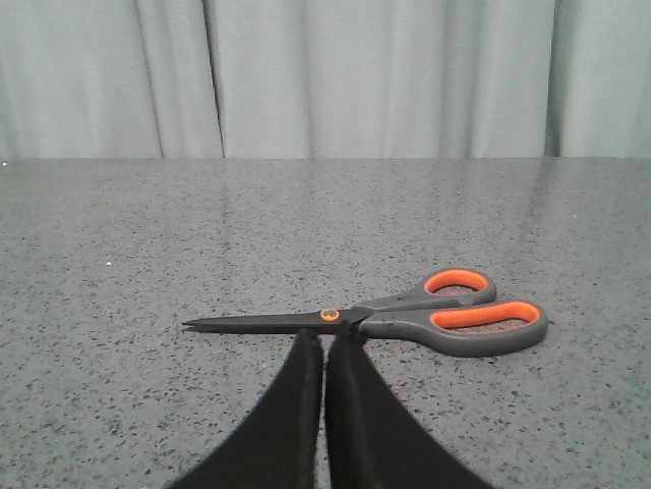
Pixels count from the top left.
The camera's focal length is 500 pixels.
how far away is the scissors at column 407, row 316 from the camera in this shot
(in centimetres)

The depth of the scissors at column 407, row 316 is 27.9 cm.

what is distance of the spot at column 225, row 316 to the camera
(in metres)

From where the picture was taken, the spot at column 225, row 316 is about 0.295 m away.

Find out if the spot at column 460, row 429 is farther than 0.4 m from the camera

No.

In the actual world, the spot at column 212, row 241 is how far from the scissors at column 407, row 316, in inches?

A string stretched from the spot at column 212, row 241 to the scissors at column 407, row 316 would measure 7.0 in.

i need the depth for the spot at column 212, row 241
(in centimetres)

The camera is separated from the spot at column 212, row 241 by 38.9 cm.

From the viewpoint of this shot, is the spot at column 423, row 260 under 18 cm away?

No.

